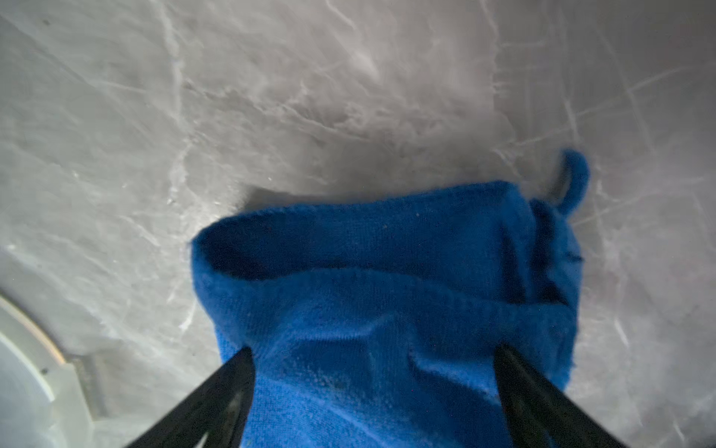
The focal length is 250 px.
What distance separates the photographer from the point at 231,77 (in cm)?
8.2

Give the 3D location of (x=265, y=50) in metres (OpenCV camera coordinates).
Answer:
(-0.033, -0.050, 0.080)

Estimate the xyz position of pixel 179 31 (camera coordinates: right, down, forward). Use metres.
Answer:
(-0.059, -0.054, 0.078)

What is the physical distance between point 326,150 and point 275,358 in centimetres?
7.4

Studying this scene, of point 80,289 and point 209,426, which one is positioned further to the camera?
point 80,289

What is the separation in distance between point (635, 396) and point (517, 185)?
0.150m

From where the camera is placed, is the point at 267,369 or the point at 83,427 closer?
the point at 267,369

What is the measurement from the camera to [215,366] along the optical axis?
0.120m

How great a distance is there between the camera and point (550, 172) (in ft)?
0.324

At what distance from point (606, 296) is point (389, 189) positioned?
0.385 ft

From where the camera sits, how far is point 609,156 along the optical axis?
98 mm

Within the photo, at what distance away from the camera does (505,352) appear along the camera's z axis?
0.089 meters

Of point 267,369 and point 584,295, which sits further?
point 584,295

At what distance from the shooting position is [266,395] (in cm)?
10.3

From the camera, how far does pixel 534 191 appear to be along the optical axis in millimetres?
101

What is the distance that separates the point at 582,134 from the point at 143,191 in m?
0.165

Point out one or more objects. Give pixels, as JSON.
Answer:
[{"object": "crumpled blue cloth", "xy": [387, 290]}]

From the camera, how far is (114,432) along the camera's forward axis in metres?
0.130
